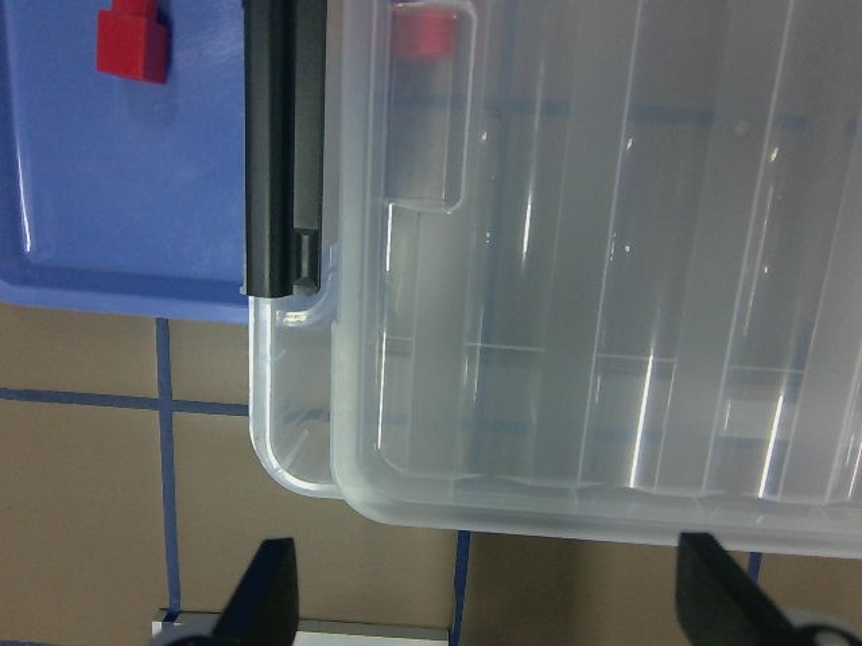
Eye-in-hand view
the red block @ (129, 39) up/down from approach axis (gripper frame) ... Up: 211 millimetres
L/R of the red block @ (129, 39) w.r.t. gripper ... Left
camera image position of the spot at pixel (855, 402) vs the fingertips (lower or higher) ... Higher
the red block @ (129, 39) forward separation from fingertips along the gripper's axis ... 258 millimetres
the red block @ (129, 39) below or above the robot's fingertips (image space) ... Above
